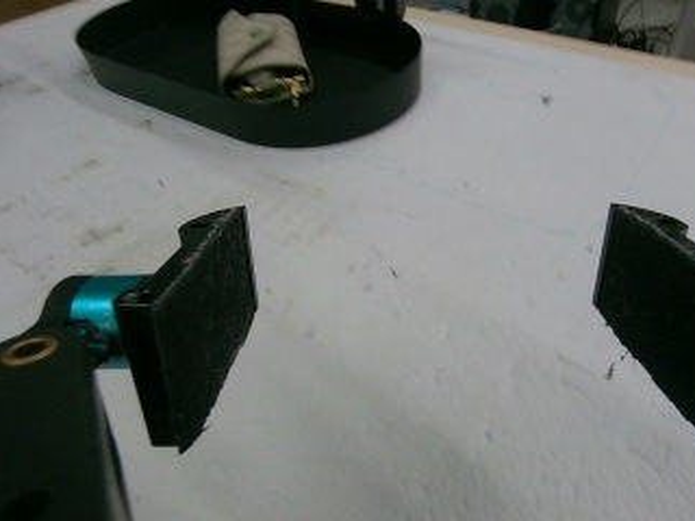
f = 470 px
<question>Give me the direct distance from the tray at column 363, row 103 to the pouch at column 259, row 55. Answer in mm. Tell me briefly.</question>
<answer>The distance is about 94 millimeters.</answer>
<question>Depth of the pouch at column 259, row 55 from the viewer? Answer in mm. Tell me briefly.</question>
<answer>Approximately 324 millimeters.</answer>
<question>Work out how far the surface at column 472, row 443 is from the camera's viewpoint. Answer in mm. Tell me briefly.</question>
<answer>Its depth is about 155 millimeters.</answer>
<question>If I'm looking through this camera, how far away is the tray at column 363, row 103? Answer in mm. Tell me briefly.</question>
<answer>It's about 279 millimeters away.</answer>
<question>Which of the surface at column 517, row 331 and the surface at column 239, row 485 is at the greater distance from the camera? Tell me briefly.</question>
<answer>The surface at column 517, row 331 is further away.</answer>
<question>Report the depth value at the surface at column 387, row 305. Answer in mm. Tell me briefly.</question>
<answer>I'd say 199 millimeters.</answer>
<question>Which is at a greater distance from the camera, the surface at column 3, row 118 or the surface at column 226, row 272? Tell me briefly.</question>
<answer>The surface at column 3, row 118 is the more distant one.</answer>
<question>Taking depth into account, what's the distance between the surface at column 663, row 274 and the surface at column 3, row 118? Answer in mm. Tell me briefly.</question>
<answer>About 429 millimeters.</answer>
